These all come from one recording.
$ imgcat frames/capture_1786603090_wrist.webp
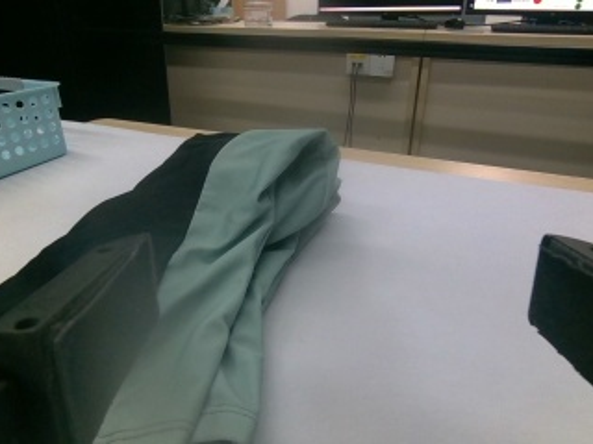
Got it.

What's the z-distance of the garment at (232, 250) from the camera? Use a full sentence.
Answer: The camera sees the garment at (232, 250) at a depth of 23.0 centimetres.
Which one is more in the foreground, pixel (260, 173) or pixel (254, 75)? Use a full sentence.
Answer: Comparing pixel (260, 173) with pixel (254, 75), the nearer to the camera is pixel (260, 173).
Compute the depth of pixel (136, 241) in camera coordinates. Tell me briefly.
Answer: Pixel (136, 241) is at a depth of 8.6 centimetres.
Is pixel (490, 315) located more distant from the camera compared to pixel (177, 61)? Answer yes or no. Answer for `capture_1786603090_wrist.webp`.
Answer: no
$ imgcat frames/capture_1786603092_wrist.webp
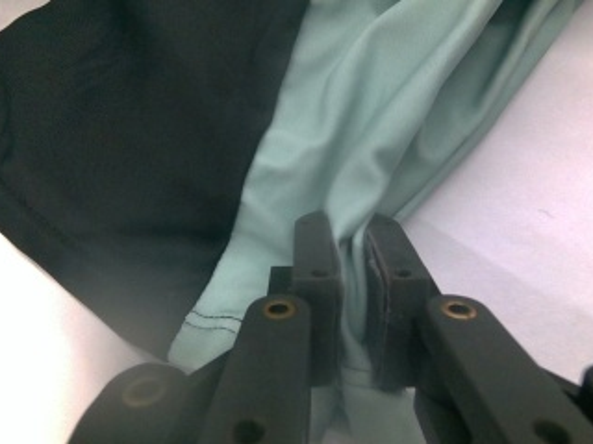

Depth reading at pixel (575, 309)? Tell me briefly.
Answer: The z-distance from the camera to pixel (575, 309) is 10.1 centimetres.
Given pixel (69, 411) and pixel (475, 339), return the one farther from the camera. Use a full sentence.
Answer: In this photo, of pixel (69, 411) and pixel (475, 339), the more distant one is pixel (69, 411).
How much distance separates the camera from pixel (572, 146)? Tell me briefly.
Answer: The camera is separated from pixel (572, 146) by 11.7 centimetres.
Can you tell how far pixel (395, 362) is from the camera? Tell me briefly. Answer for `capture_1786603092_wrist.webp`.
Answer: The picture puts pixel (395, 362) at a depth of 7.3 centimetres.
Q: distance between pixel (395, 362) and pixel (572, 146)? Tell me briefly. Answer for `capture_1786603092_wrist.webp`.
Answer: Between pixel (395, 362) and pixel (572, 146), the distance is 9.1 centimetres.
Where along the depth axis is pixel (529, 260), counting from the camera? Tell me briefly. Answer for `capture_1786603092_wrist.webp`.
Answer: The depth of pixel (529, 260) is 10.7 centimetres.
